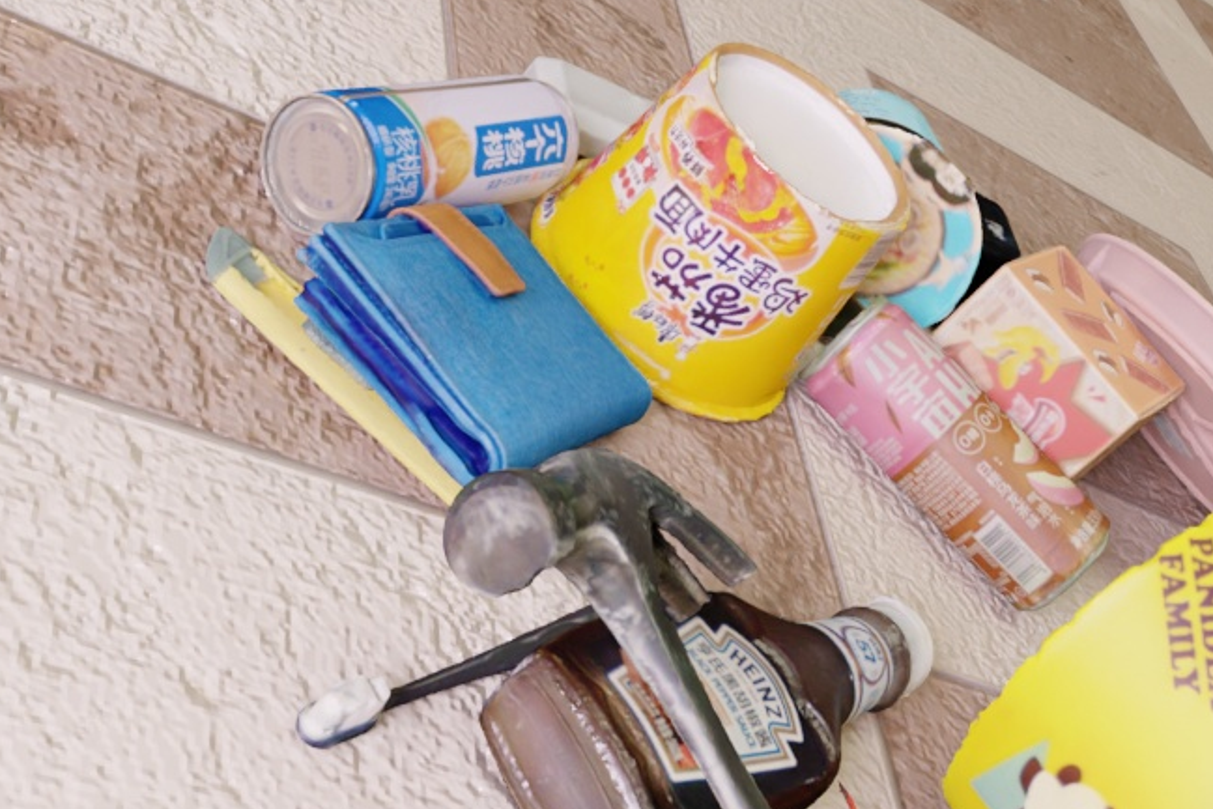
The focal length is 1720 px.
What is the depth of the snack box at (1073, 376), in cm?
82.4
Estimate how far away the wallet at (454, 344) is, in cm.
61.1
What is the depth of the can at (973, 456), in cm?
76.6
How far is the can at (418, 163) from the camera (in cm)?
66.8
